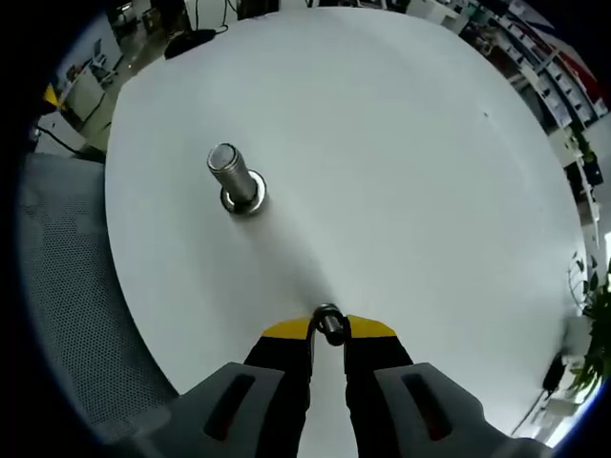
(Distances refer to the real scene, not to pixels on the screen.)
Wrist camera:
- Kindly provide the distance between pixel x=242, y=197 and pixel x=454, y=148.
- 25 cm
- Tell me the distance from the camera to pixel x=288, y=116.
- 18 cm
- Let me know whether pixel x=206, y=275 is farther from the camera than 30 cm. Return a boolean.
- false
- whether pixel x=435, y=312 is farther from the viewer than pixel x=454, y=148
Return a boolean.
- false
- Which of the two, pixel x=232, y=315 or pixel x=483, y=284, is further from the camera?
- pixel x=483, y=284
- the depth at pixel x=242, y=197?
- 13 cm
